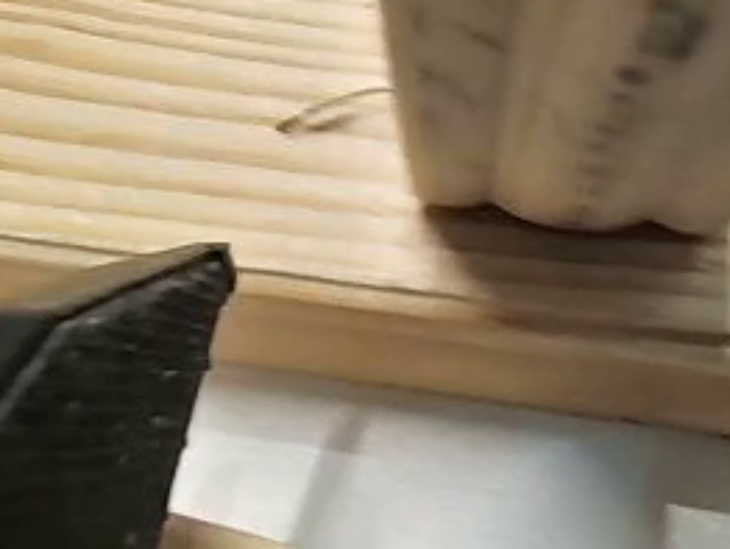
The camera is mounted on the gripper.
In camera coordinates, point (20, 59) has a depth of 129 mm.
Measured from the camera, point (23, 243) is 116 mm away.
Seen from the camera, point (475, 252) lies at a depth of 103 mm.
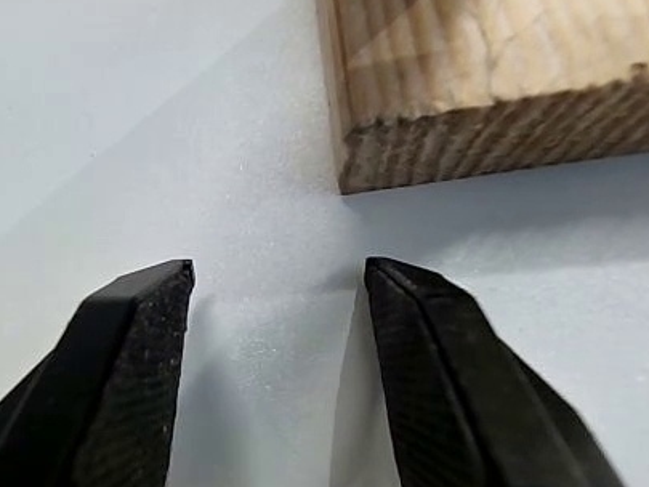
In camera coordinates, point (278, 191) has a depth of 111 mm.
Measured from the camera, point (98, 295) is 71 mm away.
Seen from the camera, point (590, 87) lies at a depth of 80 mm.
